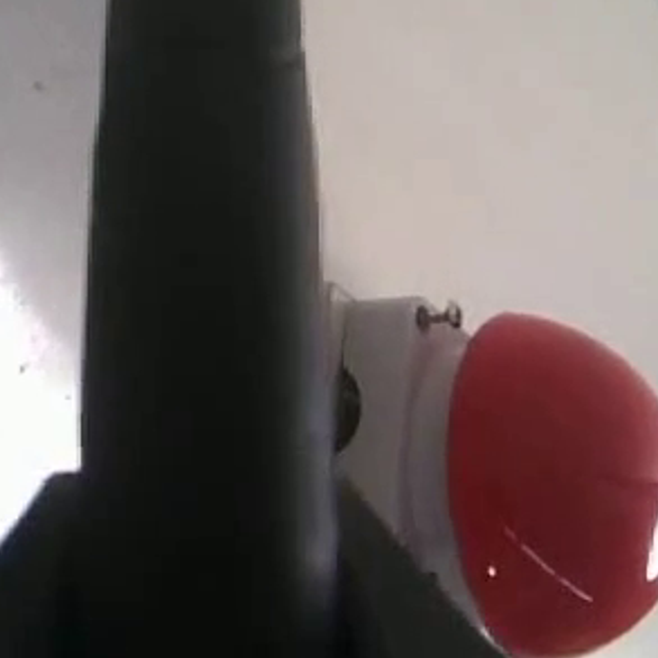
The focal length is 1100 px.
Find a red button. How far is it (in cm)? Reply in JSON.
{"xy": [569, 495], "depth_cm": 27.1}
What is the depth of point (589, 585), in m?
0.27
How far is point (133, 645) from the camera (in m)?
0.08
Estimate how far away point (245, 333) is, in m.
0.08
